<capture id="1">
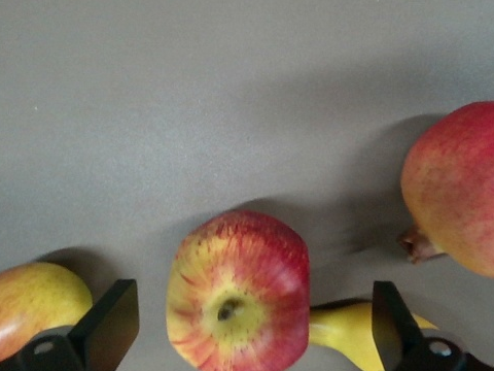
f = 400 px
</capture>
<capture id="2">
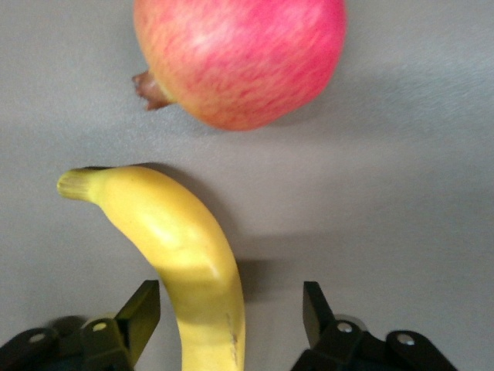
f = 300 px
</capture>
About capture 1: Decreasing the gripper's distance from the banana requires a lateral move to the right.
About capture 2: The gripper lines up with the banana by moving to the left.
